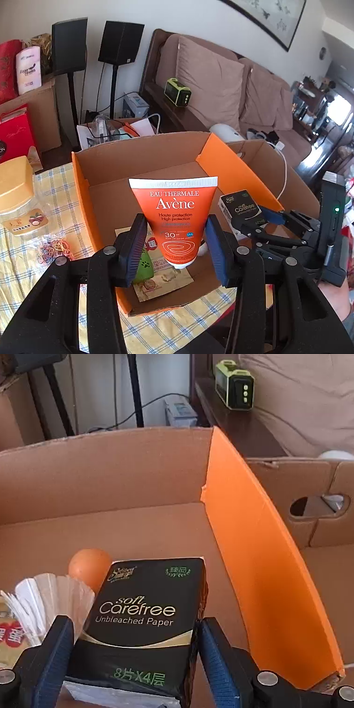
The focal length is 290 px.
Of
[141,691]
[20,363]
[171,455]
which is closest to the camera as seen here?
[141,691]

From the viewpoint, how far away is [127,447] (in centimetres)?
27.3

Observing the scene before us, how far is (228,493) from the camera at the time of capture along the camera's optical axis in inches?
9.70

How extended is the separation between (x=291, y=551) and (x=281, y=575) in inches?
0.72

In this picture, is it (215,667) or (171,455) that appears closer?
(215,667)

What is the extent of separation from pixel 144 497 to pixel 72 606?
0.161 m

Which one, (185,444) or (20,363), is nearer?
(185,444)

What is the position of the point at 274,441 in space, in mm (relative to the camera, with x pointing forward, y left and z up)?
(493, -182, 164)

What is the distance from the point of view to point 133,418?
0.972m

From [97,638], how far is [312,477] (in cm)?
28.7

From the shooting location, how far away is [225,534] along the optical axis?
0.262 metres

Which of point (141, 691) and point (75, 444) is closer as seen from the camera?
point (141, 691)

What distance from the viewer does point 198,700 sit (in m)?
0.175

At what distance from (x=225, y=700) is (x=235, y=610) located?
15.0 cm

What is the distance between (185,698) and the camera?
0.310ft

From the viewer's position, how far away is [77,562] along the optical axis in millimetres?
220

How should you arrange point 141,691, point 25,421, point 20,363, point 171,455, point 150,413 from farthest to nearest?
point 150,413
point 25,421
point 20,363
point 171,455
point 141,691

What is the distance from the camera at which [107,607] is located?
12.5 centimetres

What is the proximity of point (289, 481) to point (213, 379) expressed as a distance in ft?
2.292

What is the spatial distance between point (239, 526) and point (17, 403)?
0.658 m

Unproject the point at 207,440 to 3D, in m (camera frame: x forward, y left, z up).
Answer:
(0.276, -0.031, 0.090)

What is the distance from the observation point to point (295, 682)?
0.433ft

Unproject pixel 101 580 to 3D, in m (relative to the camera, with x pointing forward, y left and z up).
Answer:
(0.219, 0.059, -0.039)
